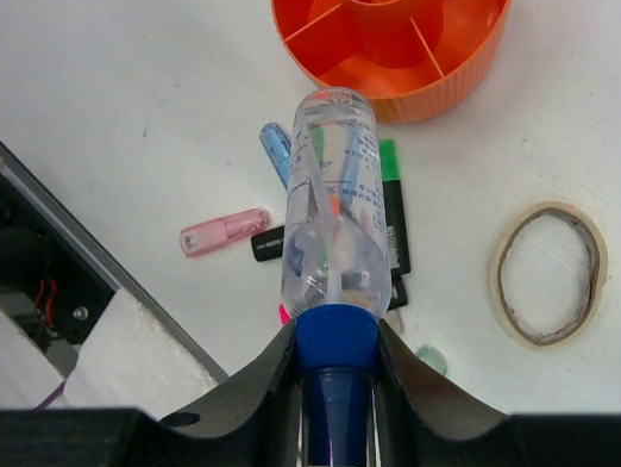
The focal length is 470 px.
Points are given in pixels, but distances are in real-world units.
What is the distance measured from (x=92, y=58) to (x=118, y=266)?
20.7cm

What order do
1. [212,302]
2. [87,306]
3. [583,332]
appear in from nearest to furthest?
[583,332] → [212,302] → [87,306]

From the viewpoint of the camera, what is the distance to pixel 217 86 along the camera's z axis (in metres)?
0.43

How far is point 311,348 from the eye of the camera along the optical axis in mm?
114

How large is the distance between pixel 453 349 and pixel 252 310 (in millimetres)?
174

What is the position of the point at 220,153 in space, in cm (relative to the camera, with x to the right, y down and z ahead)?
(-8.0, -7.1, 42.9)

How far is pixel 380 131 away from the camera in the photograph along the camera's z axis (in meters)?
0.38

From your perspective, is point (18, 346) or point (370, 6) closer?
point (370, 6)

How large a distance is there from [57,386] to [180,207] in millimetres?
233

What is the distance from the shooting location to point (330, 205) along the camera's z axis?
137 mm

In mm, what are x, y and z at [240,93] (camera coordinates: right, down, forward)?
(-61, -122, 423)

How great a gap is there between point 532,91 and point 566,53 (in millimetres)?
34

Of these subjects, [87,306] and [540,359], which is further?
[87,306]

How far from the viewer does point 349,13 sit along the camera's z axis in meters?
0.29

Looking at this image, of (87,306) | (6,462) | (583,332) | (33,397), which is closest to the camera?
(6,462)

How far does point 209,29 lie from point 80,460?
45.6 cm

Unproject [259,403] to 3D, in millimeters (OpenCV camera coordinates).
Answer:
(-8, 28, 77)

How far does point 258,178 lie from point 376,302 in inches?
11.91

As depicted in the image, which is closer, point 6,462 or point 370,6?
point 6,462

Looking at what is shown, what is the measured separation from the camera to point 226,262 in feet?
1.39

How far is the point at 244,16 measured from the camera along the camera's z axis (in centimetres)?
42.4

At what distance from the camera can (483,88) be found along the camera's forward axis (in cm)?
34.9

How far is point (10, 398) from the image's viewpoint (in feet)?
1.68
